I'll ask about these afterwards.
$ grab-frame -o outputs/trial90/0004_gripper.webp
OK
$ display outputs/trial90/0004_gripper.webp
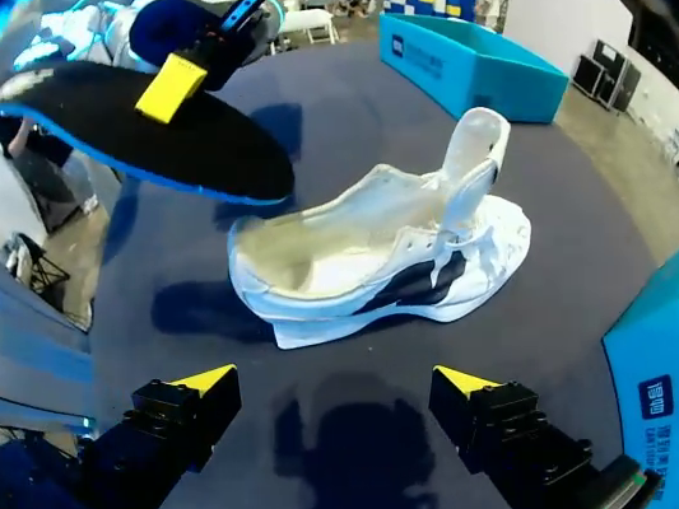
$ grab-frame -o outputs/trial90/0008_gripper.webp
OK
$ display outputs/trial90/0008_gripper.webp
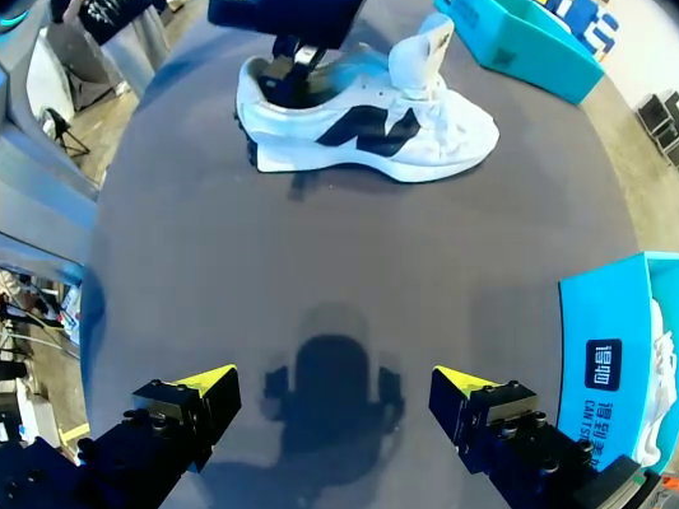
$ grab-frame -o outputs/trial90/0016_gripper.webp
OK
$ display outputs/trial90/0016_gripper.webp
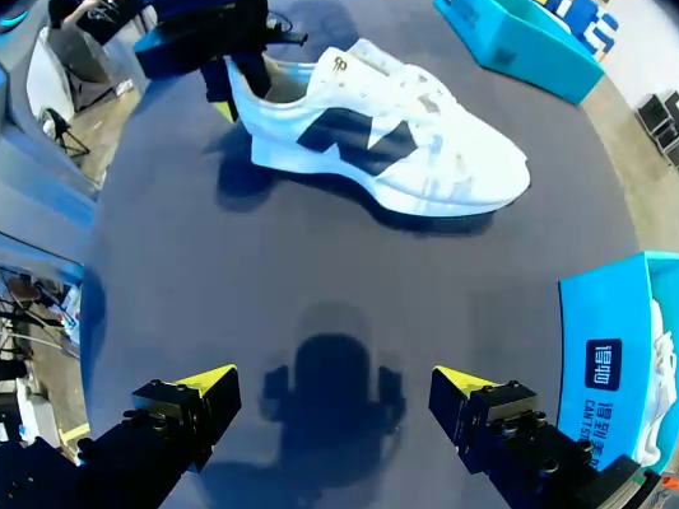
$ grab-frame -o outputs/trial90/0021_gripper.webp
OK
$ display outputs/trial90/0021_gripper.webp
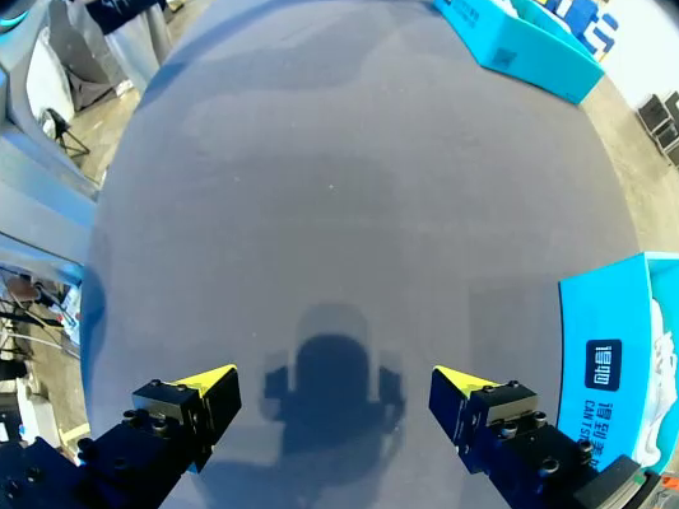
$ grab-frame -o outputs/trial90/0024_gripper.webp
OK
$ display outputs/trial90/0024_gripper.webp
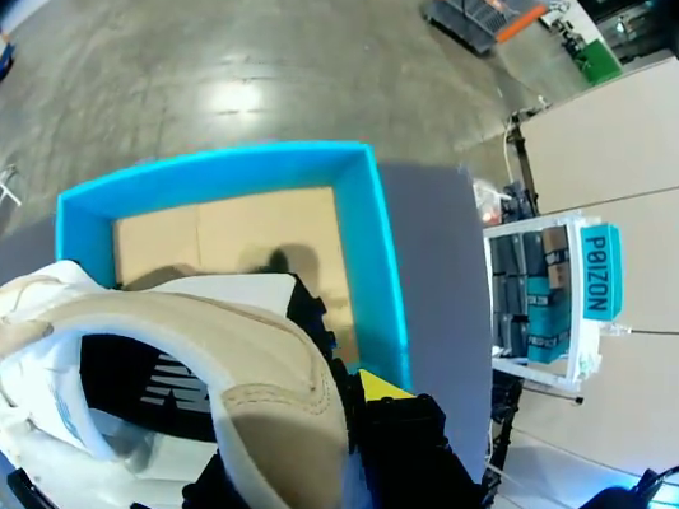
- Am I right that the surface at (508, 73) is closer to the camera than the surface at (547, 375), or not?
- Nope.
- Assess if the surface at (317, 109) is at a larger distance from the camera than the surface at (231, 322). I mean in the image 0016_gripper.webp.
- Nope.
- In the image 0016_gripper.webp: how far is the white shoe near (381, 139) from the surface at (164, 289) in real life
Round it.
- 11in.
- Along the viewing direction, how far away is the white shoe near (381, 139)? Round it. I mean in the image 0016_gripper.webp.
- 8in.
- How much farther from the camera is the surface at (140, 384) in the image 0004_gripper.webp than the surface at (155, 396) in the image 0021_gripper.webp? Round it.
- 6in.
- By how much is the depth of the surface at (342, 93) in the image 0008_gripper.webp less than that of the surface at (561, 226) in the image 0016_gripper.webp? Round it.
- 3in.
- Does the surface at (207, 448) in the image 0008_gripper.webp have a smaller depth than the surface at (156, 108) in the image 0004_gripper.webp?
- Yep.
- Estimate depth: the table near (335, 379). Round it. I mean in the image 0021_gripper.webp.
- 9in.
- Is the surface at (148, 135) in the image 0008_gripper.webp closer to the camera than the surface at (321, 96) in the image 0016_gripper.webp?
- Nope.
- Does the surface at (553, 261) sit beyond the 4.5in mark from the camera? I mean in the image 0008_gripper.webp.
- Yep.
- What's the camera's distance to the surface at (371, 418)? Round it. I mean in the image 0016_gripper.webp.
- 9in.
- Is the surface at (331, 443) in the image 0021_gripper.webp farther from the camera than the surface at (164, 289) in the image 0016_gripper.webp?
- Nope.
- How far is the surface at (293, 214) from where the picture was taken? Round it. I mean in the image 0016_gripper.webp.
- 11in.
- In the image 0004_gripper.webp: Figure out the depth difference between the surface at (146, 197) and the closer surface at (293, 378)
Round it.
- 6in.
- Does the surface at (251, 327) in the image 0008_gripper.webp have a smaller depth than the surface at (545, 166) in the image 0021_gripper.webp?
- Yep.
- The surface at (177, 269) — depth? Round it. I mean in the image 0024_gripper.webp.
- 13in.
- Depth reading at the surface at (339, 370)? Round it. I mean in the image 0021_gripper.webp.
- 9in.
